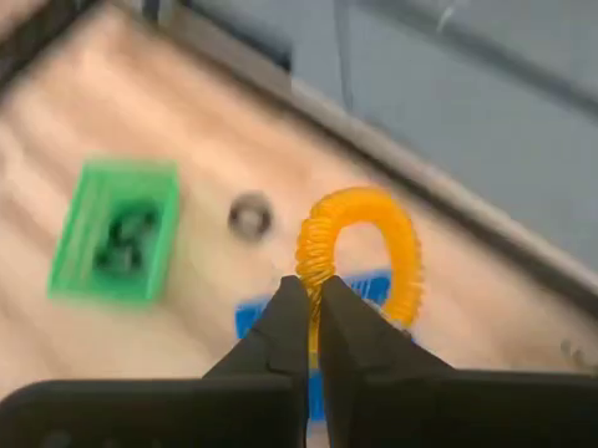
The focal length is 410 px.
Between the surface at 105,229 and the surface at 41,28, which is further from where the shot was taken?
The surface at 41,28 is the farther one.
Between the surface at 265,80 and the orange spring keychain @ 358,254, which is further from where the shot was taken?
The surface at 265,80 is the farther one.
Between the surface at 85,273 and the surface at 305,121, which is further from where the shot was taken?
The surface at 305,121 is the farther one.
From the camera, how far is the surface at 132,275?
44.9 centimetres or so.
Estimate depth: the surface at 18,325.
I'd say 43.8 centimetres.
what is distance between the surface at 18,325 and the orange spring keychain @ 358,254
It's about 39.9 centimetres.
